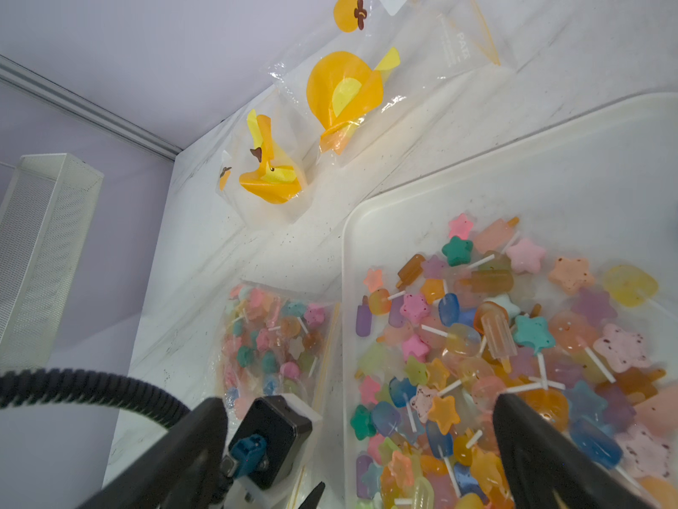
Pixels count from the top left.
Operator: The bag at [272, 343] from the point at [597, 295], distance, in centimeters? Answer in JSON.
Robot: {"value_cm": 29.5}
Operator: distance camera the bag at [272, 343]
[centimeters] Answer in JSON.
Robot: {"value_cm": 33.2}
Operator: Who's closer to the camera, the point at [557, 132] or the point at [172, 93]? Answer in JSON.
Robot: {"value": "point at [557, 132]"}
